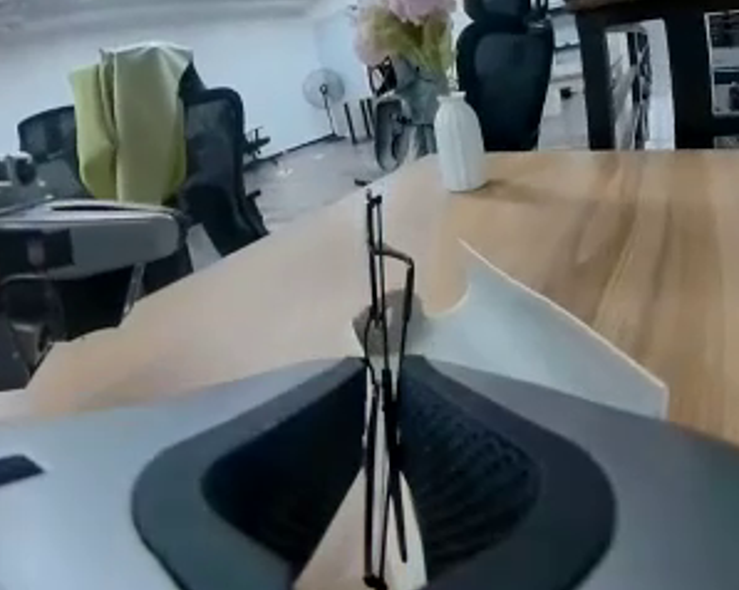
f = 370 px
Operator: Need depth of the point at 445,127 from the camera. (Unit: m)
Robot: about 0.431m
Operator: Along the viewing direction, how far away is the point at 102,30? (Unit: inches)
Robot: about 141.0in
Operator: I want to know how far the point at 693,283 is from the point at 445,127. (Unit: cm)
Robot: about 33.0cm
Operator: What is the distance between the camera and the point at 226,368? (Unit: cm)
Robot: about 27.4cm
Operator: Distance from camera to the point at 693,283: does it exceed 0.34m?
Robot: nope
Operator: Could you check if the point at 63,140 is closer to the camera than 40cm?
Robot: nope
